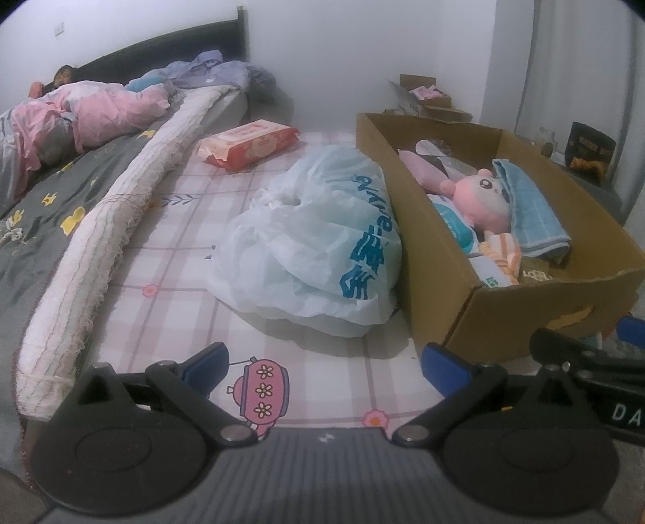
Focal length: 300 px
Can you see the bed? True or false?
true
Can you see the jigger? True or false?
false
